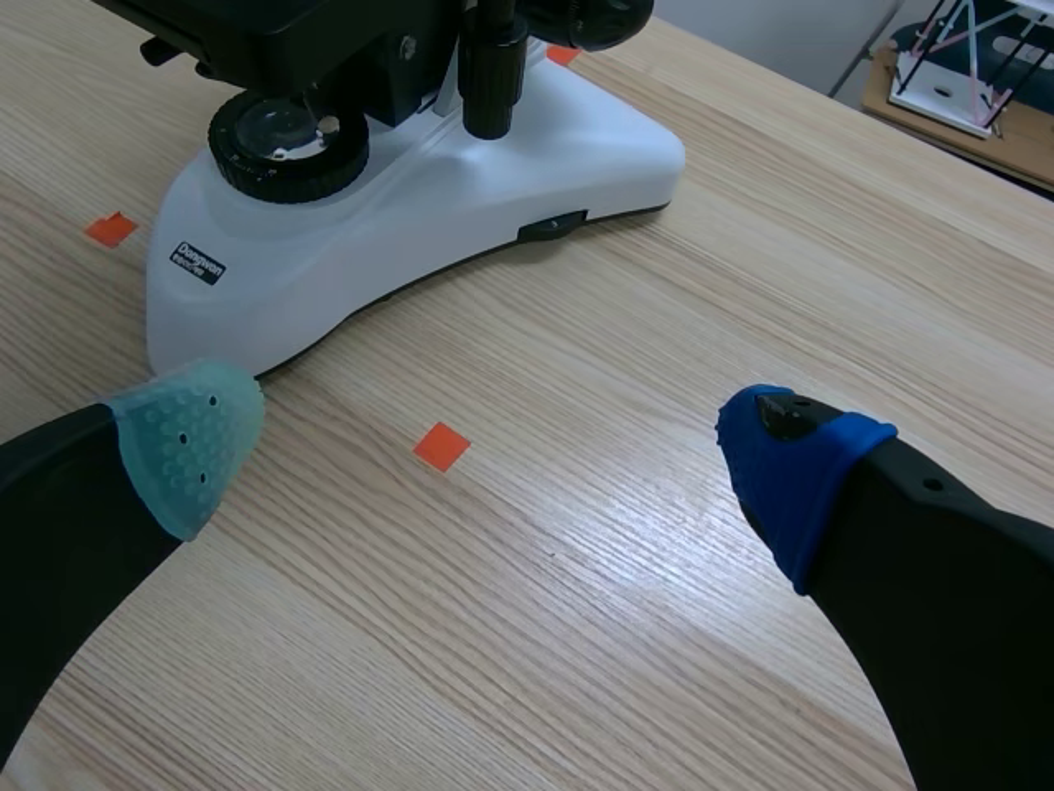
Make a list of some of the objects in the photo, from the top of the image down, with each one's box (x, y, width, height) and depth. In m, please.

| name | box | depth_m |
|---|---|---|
| white microscope | [96, 0, 589, 374] | 0.275 |
| orange tape square | [547, 44, 33, 22] | 0.448 |
| orange tape square | [86, 213, 52, 36] | 0.336 |
| orange tape square | [413, 422, 58, 51] | 0.301 |

